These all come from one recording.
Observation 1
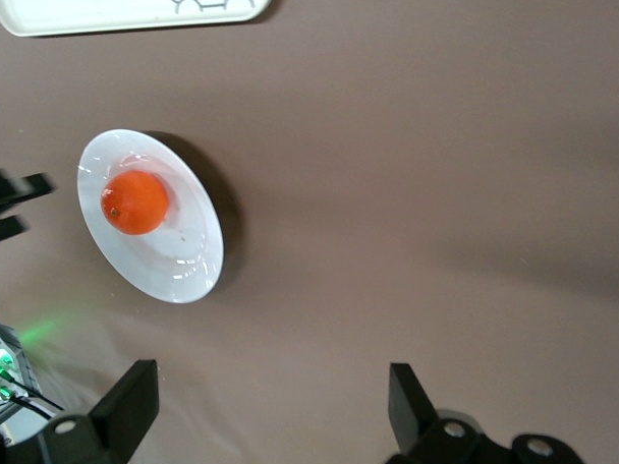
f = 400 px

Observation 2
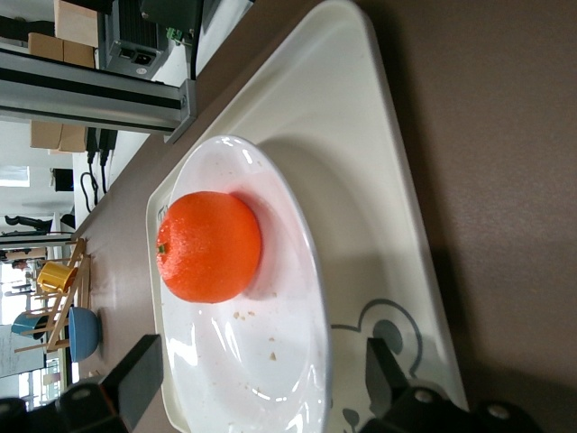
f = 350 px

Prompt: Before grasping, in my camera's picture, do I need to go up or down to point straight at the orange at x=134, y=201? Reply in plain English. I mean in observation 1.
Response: Up, as the camera sees it.

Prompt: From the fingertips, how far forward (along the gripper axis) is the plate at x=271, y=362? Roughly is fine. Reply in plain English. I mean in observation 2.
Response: About 6 centimetres along the axis.

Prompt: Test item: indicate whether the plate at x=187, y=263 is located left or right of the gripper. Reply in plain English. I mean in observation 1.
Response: Left, judging by the image.

